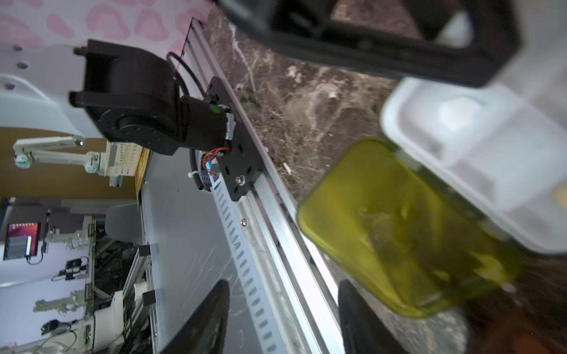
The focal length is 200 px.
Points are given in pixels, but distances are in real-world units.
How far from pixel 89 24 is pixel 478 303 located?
644 mm

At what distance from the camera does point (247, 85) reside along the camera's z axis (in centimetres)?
27.6

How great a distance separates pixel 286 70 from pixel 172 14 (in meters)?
0.380

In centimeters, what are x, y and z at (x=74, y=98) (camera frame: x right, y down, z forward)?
(-16.7, -6.0, 15.9)

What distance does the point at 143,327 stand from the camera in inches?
22.30

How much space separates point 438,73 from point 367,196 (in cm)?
9.7

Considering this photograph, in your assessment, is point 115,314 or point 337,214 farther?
point 115,314

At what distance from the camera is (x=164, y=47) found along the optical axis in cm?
46.0

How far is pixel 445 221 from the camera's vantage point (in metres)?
0.116

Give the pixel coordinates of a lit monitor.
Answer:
[21,240]

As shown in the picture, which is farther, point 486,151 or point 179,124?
point 179,124

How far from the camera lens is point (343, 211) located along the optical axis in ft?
0.531

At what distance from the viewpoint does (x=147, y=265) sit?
57.9cm

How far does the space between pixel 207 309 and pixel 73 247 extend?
3.201 metres

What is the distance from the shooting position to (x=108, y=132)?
0.191m

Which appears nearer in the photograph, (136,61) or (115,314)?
(136,61)

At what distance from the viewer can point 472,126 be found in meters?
0.094

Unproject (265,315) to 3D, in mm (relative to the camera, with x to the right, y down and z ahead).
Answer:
(-17, 141, 217)
